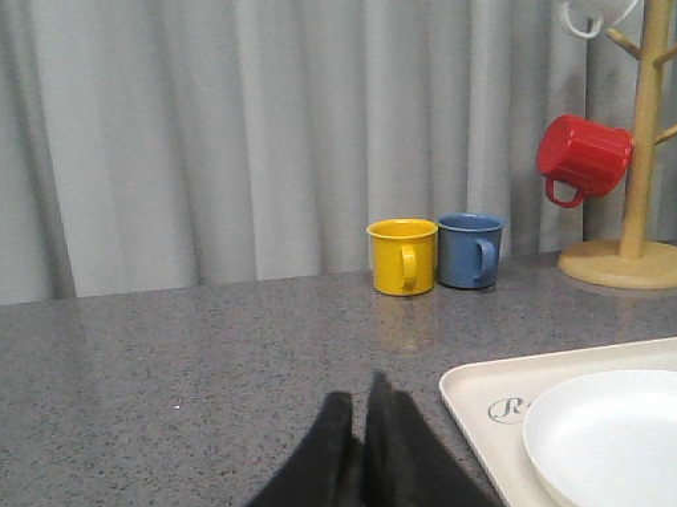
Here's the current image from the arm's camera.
[request] Would a robot be mistaken if it reported that the yellow mug @ (401, 242) appears right of the wooden mug tree in the camera image?
[reply] yes
[request] Viewing this photo on a small screen that starts at the top and scrolls down, which of the red mug @ (584, 153) or the wooden mug tree comes into view first?
[reply] the red mug
[request] Suppose the red mug @ (584, 153) gets bumped leftward in the photo. Does that move it toward the centre?
[reply] yes
[request] Pulling a string tight with the wooden mug tree as the anchor and the yellow mug @ (401, 242) as the far end, which way does it stretch in the image, right or left?
[reply] left
[request] Which side of the frame, left or right, is free of the plate @ (672, 463)?
[reply] left
[request] Which way should the blue mug @ (469, 235) slide to reach the nearer side edge of the photo, left or right?
[reply] right
